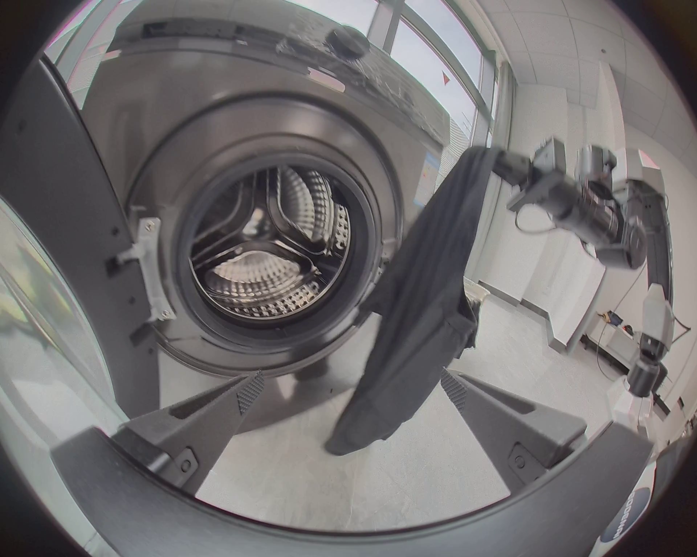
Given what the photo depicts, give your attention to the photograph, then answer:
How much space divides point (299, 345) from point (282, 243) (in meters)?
0.317

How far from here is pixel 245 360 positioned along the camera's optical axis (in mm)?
295

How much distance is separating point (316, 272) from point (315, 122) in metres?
0.497

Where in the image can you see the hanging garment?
(420,304)

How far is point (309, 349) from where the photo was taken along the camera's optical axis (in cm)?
38.0

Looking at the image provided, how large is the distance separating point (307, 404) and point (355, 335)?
258 millimetres

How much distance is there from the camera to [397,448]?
1.365ft

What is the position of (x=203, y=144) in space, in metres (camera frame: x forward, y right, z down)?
(0.140, -0.151, -0.140)

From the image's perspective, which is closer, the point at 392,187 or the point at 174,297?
the point at 174,297

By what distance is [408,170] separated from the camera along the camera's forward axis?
309mm

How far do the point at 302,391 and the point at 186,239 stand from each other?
0.418 meters

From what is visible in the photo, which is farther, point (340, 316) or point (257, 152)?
point (340, 316)

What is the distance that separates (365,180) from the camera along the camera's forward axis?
28.2cm

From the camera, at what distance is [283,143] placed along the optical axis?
19.0 cm

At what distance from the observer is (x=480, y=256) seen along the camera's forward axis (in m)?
1.997

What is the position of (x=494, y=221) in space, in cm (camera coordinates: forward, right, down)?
(178.3, 168.7, -65.0)

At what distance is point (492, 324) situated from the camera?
1.263 metres

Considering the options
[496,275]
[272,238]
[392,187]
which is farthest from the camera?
[496,275]
